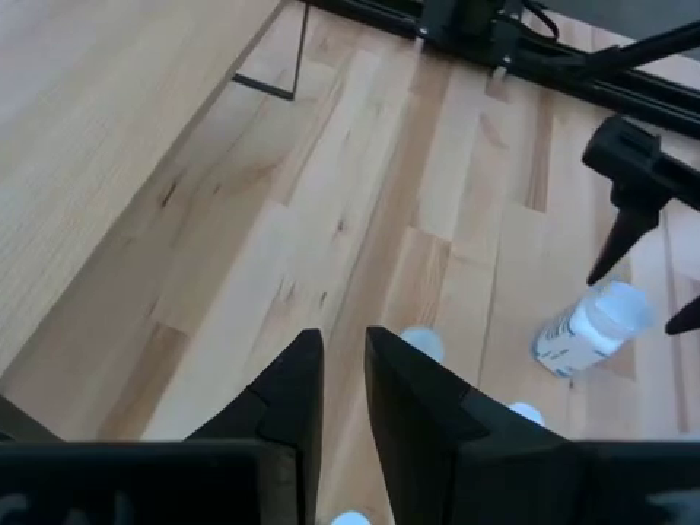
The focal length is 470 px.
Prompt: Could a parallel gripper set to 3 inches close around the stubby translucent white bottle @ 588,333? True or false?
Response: True.

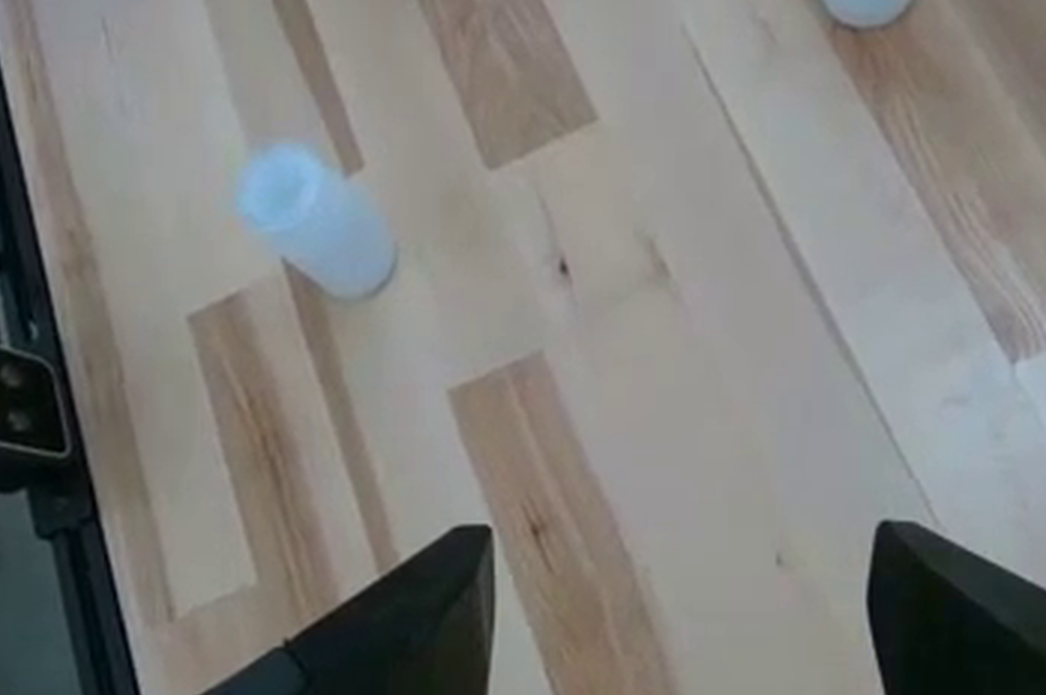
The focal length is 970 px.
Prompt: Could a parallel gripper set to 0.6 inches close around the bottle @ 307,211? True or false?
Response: False.

